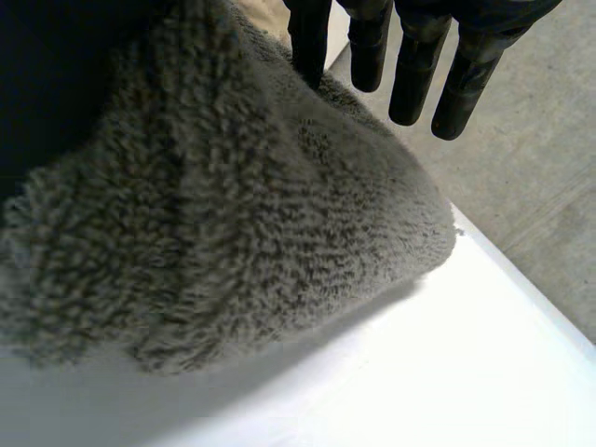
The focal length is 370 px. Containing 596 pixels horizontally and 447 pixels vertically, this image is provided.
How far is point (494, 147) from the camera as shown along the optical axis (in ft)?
2.108

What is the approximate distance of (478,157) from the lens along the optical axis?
0.658m

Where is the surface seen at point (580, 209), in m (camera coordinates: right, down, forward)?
(0.435, -0.016, 0.553)

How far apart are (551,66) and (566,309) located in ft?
1.283

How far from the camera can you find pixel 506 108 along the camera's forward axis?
25.01 inches

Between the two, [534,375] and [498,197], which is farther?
[498,197]

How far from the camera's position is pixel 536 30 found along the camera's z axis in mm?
616

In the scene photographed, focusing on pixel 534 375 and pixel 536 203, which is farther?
pixel 536 203

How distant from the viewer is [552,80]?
0.594 metres

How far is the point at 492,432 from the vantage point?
0.567 ft

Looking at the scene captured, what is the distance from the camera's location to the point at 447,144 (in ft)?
2.282

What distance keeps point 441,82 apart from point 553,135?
0.225 m

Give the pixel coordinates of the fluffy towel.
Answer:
[234, 206]

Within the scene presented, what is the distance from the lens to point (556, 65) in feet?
1.945

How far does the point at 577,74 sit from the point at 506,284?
1.306 feet

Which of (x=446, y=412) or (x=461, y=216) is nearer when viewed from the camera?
(x=446, y=412)

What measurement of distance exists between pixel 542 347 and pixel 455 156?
43.7cm

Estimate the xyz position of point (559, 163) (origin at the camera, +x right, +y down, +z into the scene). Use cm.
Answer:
(42.0, -9.1, 57.7)
